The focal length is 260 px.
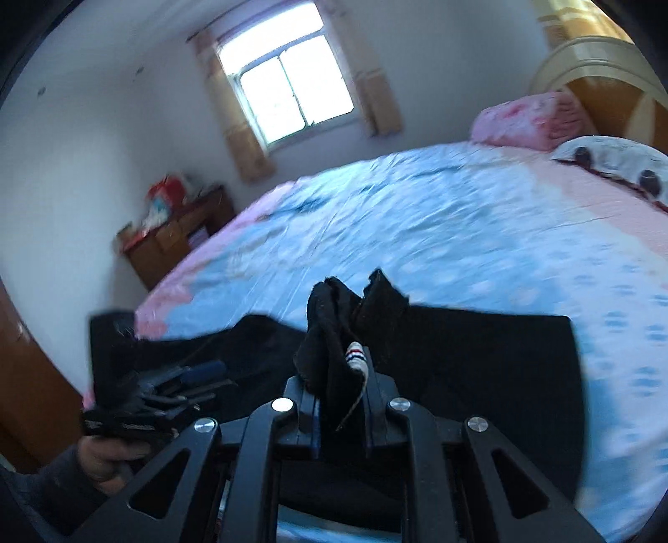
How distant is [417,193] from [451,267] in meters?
0.369

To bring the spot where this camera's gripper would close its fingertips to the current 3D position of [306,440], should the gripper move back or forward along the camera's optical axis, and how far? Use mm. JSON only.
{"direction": "back", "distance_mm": 62}

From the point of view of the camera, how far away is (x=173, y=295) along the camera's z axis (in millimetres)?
629

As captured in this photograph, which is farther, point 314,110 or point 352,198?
point 314,110

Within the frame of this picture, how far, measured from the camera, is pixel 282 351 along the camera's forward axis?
312 millimetres

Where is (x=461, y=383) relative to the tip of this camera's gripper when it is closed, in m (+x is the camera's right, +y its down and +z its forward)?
(0.108, 0.048, 0.065)

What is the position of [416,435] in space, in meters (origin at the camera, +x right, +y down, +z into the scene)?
(0.023, 0.043, 0.062)

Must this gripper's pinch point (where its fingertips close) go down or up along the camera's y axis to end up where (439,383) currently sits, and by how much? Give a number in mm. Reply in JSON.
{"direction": "down", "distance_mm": 50}

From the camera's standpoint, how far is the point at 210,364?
265 mm

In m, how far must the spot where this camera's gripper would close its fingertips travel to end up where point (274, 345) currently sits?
0.218

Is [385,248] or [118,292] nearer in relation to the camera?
[385,248]

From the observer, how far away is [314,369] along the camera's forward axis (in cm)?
9.7

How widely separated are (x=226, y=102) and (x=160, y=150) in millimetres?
1053

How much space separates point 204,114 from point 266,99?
71.0 centimetres

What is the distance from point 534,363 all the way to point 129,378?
0.353m

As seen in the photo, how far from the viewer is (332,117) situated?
6.496 feet

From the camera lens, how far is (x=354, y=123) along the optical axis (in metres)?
1.971

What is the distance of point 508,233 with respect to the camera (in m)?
0.363

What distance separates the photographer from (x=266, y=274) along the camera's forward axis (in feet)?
1.815

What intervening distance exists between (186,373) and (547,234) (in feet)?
1.833

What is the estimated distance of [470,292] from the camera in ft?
0.953

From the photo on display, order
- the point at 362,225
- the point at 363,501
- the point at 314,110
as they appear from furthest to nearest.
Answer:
the point at 314,110 > the point at 362,225 > the point at 363,501

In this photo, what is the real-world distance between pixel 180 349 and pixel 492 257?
1.707 feet

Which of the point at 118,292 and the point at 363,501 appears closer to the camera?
the point at 363,501

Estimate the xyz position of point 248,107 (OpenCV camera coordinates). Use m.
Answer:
(-0.895, -1.792, 1.997)

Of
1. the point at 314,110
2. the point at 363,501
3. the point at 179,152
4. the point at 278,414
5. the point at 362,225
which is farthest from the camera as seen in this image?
the point at 179,152

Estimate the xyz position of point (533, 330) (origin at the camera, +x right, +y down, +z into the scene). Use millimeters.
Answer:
(193, 43, 194)
